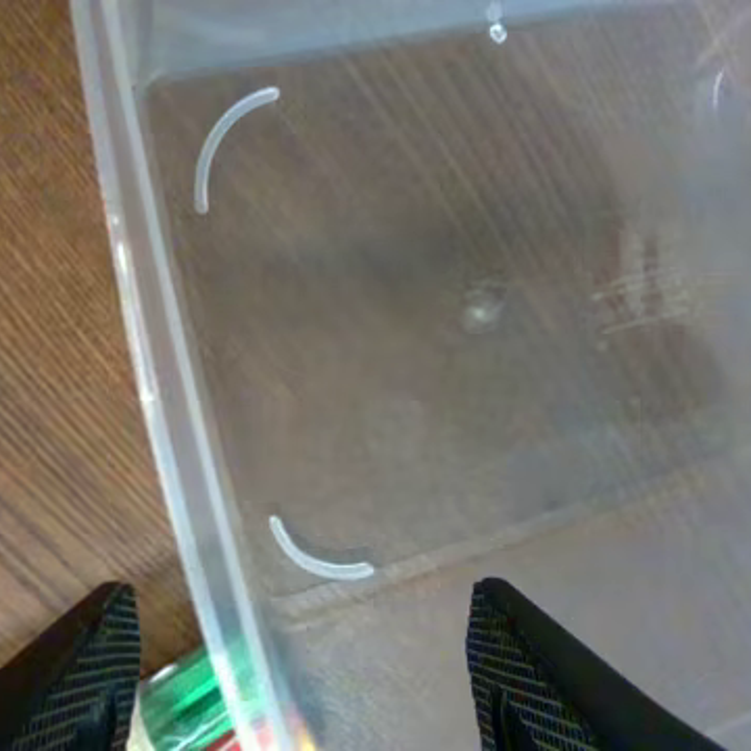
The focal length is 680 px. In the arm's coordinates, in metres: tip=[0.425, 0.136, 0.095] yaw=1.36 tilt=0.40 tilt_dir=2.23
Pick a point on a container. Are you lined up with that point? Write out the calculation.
Container: pixel (545, 243)
Spot straight below the gripper: (209, 437)
Gap right in the image ≈ 0.106 m
Gap up in the image ≈ 0.058 m
Image right, in the arm's axes = (cos(yaw), sin(yaw)) = (cos(1.36), sin(1.36)) = (0.209, 0.978)
Image up, in the arm's axes = (-sin(yaw), cos(yaw)) = (-0.978, 0.209)
Move = gap right × image right + gap up × image up = 0.106 × (0.209, 0.978) + 0.058 × (-0.978, 0.209) = (-0.035, 0.116) m
Target = tip + move = (0.425, 0.136) + (-0.035, 0.116) = (0.390, 0.252) m
Length of the move = √((-0.035)² + 0.116²) = 0.121 m
Lined up (within 0.02 m)? 0.121 ≥ 0.02, so no
